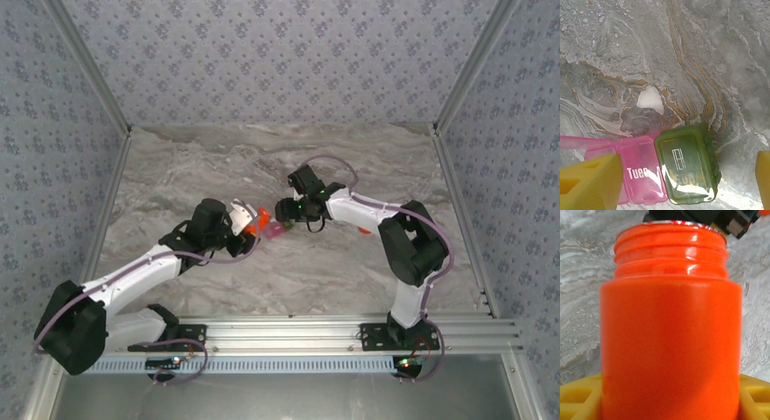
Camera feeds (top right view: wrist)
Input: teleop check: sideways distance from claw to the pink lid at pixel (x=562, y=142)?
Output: 4.1 in left.
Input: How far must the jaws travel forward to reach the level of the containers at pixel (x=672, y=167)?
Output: Approx. 0.8 in.
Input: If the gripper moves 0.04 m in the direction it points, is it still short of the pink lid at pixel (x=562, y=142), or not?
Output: Yes.
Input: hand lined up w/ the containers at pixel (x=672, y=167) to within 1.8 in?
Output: Yes.
